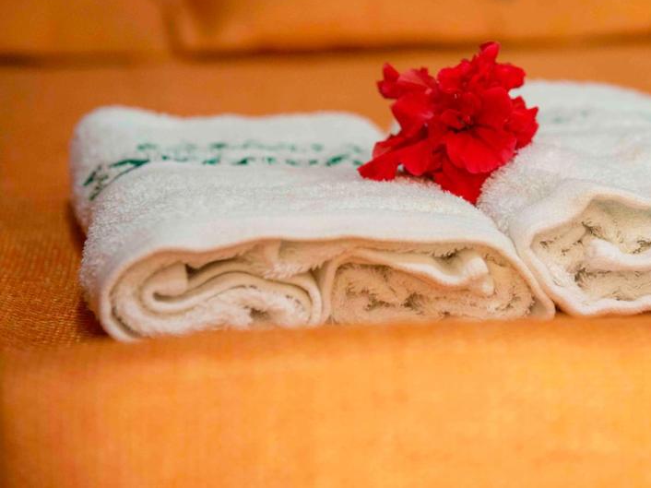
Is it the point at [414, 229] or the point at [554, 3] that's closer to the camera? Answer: the point at [414, 229]
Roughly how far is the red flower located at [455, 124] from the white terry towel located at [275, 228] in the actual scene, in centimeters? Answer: 15.6 centimeters
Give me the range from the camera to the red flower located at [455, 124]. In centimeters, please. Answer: 90.6 centimeters
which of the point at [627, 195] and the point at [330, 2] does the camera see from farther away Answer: the point at [330, 2]
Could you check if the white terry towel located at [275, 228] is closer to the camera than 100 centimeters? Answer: yes
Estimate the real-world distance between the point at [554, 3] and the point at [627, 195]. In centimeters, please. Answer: 111.0 centimeters
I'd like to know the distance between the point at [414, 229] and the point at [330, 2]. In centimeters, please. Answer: 105.6 centimeters
